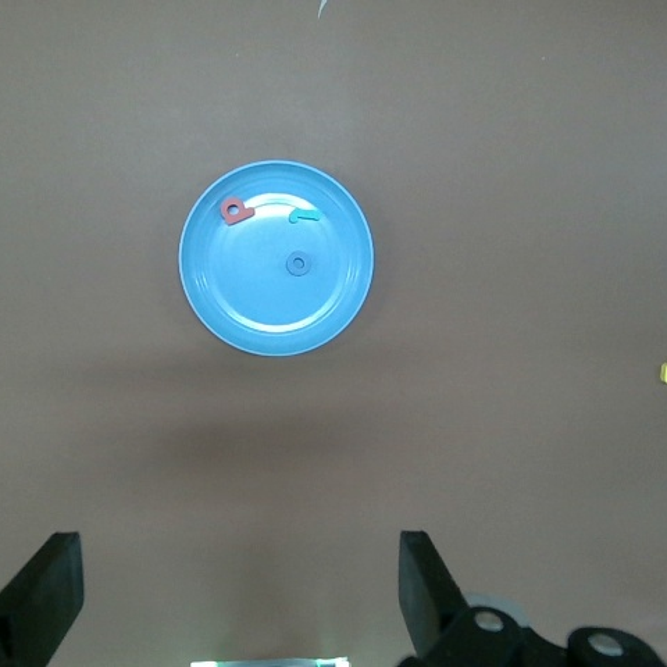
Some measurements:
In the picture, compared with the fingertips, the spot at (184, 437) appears higher.
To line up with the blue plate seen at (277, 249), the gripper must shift right.
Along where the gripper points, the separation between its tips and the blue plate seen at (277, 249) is 16.2 inches.
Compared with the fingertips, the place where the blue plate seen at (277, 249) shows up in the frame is higher.
